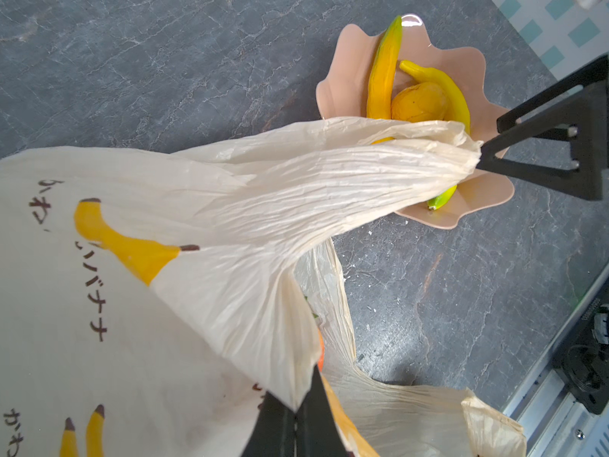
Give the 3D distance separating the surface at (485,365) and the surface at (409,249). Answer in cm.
In the real scene, the surface at (485,365) and the surface at (409,249) are separated by 15.1 cm, point to point.
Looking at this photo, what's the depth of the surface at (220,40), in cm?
The surface at (220,40) has a depth from the camera of 32.8 cm.
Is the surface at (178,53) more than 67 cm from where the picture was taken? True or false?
False.
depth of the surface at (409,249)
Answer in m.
From the lens, the surface at (409,249) is about 0.324 m away.
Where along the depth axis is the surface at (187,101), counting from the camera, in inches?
The surface at (187,101) appears at a camera distance of 11.8 in.
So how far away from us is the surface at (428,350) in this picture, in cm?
The distance between the lens and the surface at (428,350) is 30.1 cm.
